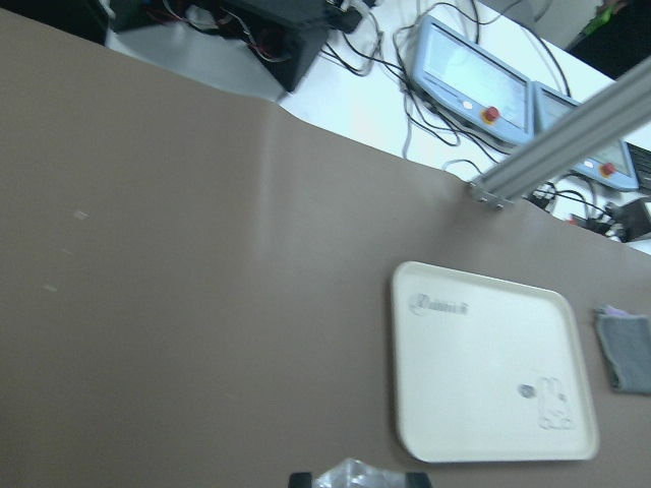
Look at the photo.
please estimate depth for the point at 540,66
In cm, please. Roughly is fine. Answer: 119 cm
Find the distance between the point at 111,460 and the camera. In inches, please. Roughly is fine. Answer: 14 in
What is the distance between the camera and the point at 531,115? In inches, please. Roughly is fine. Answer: 40 in
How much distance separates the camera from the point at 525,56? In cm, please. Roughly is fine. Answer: 118 cm
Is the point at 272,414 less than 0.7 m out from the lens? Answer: yes
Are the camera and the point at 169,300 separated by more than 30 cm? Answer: yes
